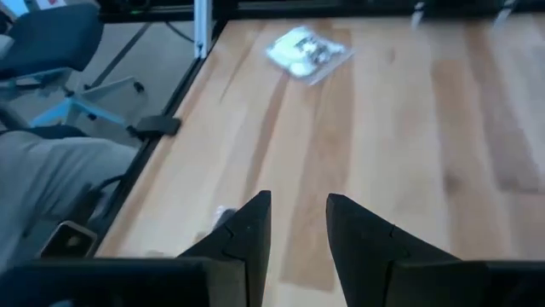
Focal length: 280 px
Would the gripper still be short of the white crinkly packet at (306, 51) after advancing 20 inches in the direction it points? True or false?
false
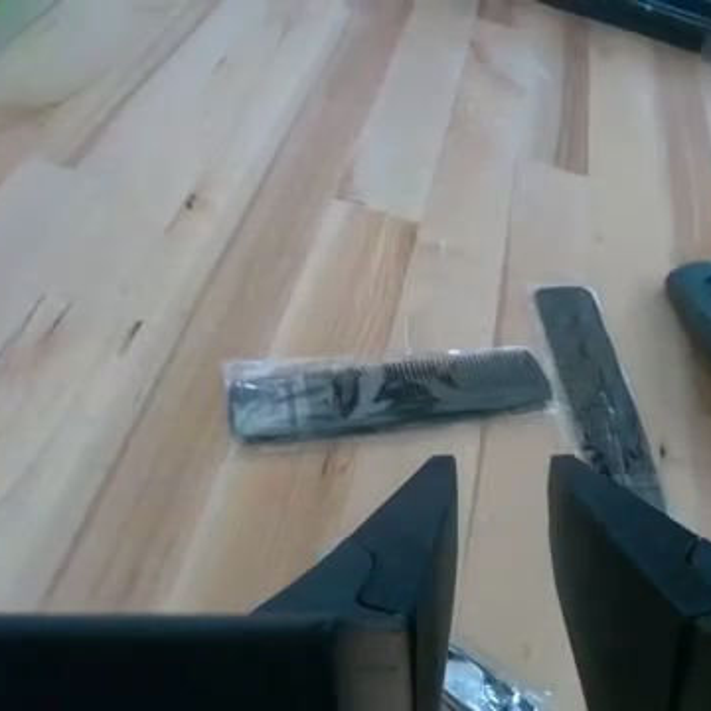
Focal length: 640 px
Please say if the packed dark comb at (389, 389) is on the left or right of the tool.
I'm going with left.
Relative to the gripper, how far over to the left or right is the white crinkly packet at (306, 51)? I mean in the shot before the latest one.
It's 1.3 inches to the right.
